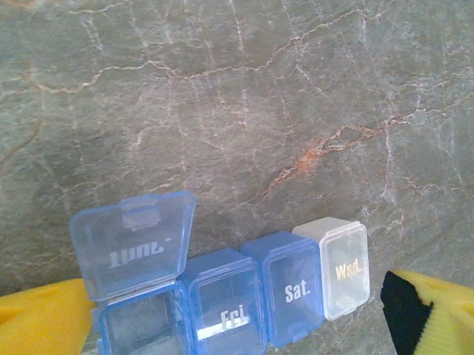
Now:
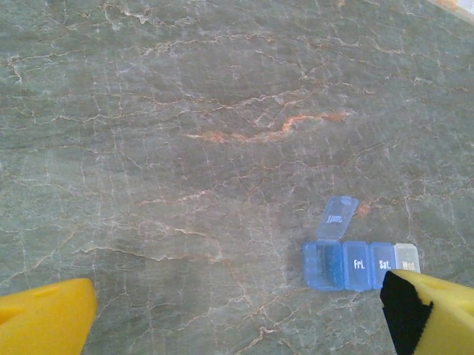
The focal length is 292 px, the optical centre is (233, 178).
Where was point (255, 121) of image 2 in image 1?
out of view
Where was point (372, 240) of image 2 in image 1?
[323, 215]
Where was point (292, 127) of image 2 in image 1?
out of view
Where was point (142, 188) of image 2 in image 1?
out of view
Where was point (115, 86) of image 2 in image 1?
out of view
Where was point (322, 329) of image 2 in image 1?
out of view
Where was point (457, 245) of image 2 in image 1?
[450, 189]
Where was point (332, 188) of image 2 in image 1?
[242, 122]
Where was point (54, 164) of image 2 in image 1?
out of view
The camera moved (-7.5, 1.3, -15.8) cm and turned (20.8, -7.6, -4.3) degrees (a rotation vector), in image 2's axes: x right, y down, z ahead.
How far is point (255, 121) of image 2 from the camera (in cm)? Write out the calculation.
Match in image 1: out of view, so can't triangulate
Depth by eye ≈ 27.1 cm
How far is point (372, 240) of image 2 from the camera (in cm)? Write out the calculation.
Match in image 1: (323, 215)
Lens distortion: small
Corrected for the turn = (323, 215) rotated by (-20.8, 7.6, 4.3) degrees = (375, 349)
Disparity in y = 349 − 240 = 109 px
Pixels from centre = 349 − 178 = 171 px
Depth = (focal length × move down − pixels from centre × move ahead) ÷ disparity = (292 × 1.3 − 171 × (-15.8)) ÷ 109 = (379.6 − (-2701.8)) ÷ 109 = 3081.4 ÷ 109 = 28.3 cm
